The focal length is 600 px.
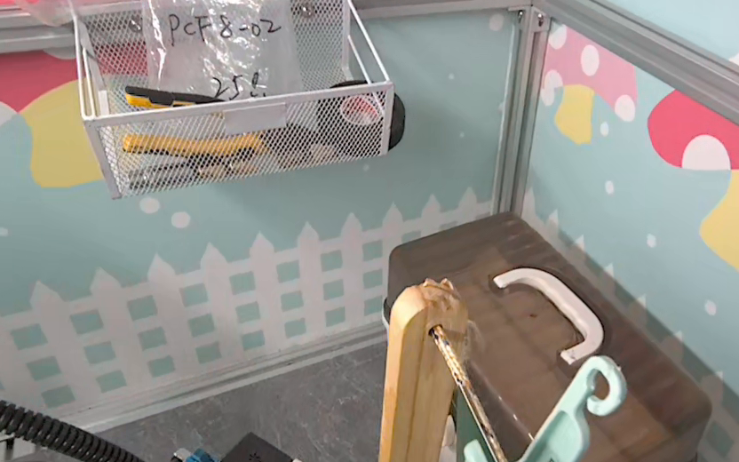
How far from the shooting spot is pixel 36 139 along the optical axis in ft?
2.104

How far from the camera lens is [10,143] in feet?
2.085

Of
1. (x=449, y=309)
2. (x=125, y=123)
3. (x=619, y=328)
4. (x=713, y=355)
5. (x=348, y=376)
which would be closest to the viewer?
(x=449, y=309)

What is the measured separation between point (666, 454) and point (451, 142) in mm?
473

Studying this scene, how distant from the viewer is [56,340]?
29.89 inches

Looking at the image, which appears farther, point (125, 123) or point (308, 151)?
point (308, 151)

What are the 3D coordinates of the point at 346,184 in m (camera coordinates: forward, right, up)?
(0.790, -0.023, 0.054)

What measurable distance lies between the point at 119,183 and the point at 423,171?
40.1 centimetres

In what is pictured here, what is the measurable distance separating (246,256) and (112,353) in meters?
0.200

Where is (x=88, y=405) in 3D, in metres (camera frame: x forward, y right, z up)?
(0.823, -0.356, -0.215)

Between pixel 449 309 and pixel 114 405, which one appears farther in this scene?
pixel 114 405

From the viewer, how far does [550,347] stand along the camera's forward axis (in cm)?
52.3

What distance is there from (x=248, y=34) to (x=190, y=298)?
1.158ft

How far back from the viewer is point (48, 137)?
2.113 feet

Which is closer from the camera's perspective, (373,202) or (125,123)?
(125,123)

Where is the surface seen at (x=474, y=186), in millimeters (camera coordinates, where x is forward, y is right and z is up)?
(861, 159, 59)

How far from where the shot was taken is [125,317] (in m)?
0.776

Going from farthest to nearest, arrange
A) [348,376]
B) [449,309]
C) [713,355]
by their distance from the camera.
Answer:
[348,376], [713,355], [449,309]

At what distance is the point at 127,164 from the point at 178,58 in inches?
4.06

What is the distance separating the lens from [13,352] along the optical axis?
0.749m

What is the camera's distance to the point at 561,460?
159 millimetres

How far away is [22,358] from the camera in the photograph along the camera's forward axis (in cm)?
75.7

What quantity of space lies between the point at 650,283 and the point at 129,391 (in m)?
0.678
